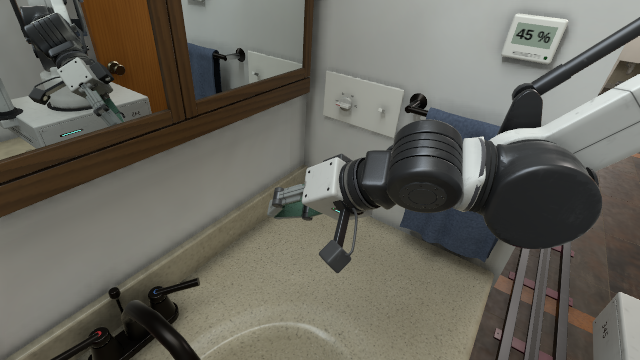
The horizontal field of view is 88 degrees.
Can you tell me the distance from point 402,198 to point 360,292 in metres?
0.46

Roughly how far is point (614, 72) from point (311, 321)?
7.08 meters

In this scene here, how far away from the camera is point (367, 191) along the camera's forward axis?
36.3 centimetres

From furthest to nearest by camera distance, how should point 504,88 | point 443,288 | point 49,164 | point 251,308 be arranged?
point 443,288, point 251,308, point 504,88, point 49,164

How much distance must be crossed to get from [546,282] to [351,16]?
1898 mm

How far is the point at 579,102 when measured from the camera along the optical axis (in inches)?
22.70

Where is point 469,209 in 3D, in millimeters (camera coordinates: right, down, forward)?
(148, 29, 329)

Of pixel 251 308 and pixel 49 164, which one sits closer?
pixel 49 164

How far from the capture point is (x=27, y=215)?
1.479 feet

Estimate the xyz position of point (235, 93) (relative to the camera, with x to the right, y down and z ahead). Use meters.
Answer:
(-0.163, -0.167, 0.640)

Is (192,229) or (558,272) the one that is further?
(558,272)

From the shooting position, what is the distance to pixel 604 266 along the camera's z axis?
6.684 ft

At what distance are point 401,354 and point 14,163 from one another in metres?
0.66

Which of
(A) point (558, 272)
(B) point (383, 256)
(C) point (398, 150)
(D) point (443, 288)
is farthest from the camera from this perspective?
(A) point (558, 272)

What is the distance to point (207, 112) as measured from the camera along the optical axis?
60.5cm

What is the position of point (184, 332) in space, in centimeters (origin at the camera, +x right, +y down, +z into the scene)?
(-25.8, 29.1, 63.2)

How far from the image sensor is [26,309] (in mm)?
494

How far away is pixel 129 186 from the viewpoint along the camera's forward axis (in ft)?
1.84

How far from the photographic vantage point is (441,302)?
728 mm

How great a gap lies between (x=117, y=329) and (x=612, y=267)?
2.61m

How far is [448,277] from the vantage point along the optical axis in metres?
0.79

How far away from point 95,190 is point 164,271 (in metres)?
0.23

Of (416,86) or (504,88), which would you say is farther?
(416,86)
